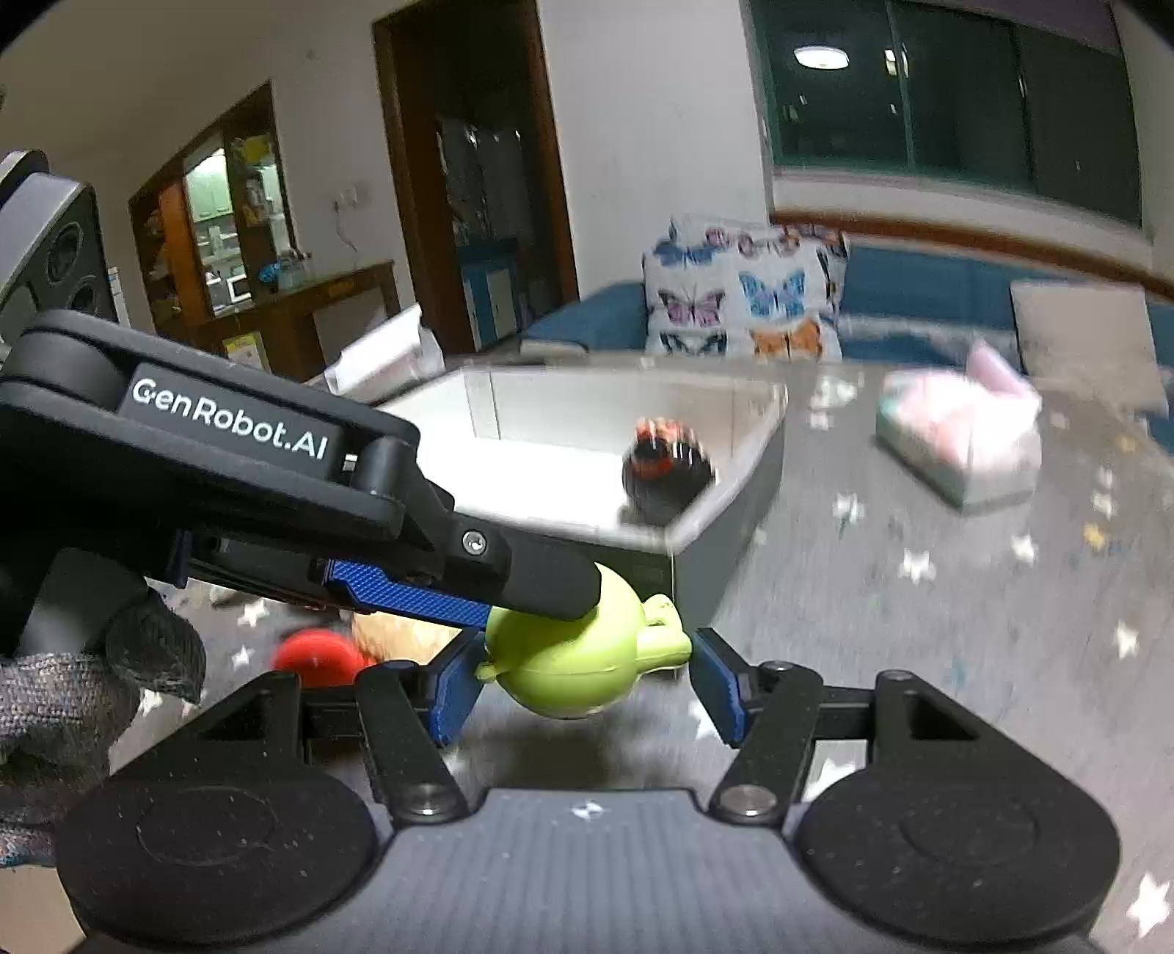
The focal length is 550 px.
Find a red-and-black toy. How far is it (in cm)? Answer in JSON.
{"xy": [665, 459], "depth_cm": 28.2}
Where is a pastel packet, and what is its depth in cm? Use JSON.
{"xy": [962, 440], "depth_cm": 29.2}
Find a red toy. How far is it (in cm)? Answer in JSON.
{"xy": [316, 653], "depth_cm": 20.9}
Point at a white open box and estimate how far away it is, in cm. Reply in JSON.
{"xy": [734, 470], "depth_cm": 23.9}
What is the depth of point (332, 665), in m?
0.208
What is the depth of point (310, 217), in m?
2.369
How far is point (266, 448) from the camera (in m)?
0.070
